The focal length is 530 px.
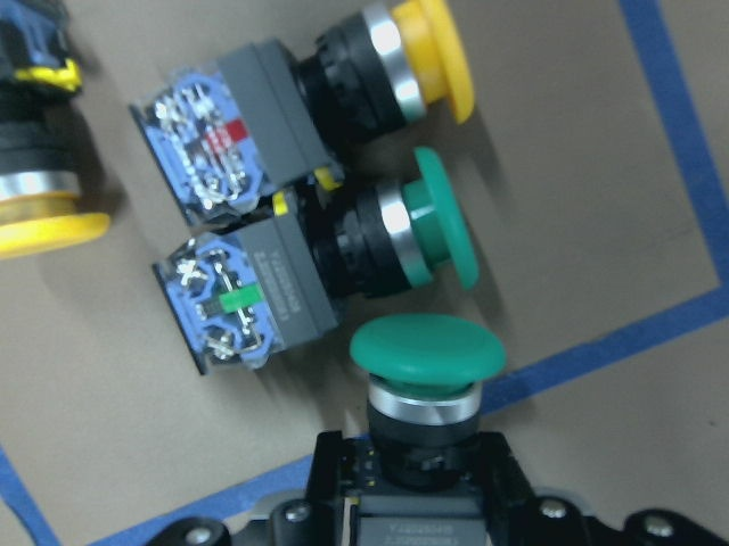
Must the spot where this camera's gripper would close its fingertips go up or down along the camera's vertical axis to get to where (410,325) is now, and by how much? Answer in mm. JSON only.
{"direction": "up", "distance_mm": 44}

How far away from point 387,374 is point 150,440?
3.60 inches

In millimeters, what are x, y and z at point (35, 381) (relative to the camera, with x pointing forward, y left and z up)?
(171, 107, -35)

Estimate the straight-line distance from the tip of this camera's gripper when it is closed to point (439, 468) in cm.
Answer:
3.0

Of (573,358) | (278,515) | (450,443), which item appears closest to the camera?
(278,515)

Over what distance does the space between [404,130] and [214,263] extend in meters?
0.067

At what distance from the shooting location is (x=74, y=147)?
0.157m

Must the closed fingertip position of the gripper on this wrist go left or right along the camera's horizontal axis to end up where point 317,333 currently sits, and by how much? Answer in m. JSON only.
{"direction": "left", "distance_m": 0.025}

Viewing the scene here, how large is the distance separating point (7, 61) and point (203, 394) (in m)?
0.105

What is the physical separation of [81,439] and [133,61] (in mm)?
121

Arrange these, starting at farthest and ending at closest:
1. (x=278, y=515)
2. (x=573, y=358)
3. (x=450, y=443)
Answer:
(x=573, y=358), (x=450, y=443), (x=278, y=515)

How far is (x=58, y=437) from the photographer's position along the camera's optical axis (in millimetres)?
174

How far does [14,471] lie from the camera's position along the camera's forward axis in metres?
0.177

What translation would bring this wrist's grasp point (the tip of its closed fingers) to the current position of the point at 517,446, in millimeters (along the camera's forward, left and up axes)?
(10, -36, 2)

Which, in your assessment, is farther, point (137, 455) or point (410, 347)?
point (137, 455)

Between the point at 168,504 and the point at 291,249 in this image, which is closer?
the point at 291,249

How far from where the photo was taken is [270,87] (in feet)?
0.416

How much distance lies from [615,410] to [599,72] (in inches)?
4.03

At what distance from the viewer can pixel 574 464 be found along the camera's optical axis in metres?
0.170

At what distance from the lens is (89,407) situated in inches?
6.75

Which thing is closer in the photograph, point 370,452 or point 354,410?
point 370,452

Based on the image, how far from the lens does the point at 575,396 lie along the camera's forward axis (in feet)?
0.545

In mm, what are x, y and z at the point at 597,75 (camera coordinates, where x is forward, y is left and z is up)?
(149, -65, 56)

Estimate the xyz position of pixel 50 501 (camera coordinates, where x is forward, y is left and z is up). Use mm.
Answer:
(178, 107, -77)

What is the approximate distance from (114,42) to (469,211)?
4.47 inches

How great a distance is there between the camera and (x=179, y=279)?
13.5cm

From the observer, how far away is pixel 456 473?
0.134 m
